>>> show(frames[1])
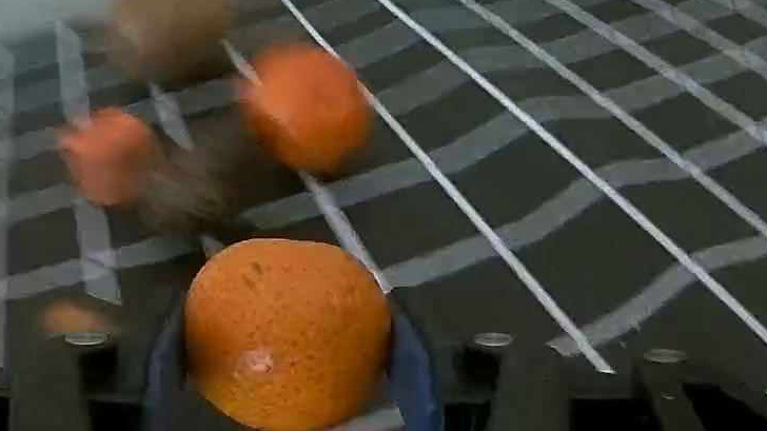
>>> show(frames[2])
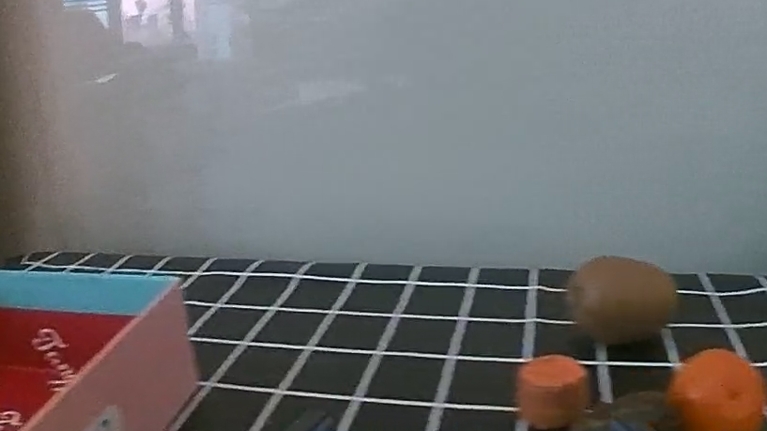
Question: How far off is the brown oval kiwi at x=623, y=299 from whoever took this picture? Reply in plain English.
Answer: The estimated depth of the brown oval kiwi at x=623, y=299 from the camera is 35.2 centimeters.

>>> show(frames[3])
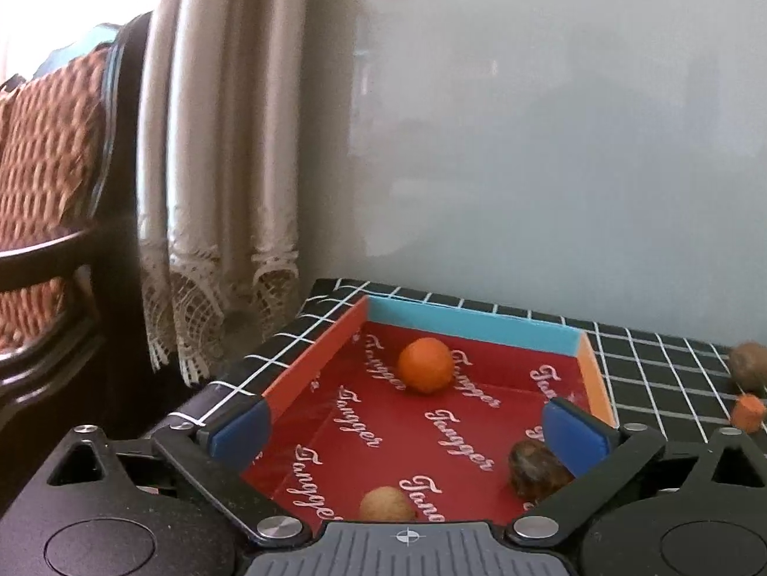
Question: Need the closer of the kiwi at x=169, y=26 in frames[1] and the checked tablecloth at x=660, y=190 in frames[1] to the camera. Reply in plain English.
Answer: Between the kiwi at x=169, y=26 in frames[1] and the checked tablecloth at x=660, y=190 in frames[1], the one that comes first in depth is the checked tablecloth.

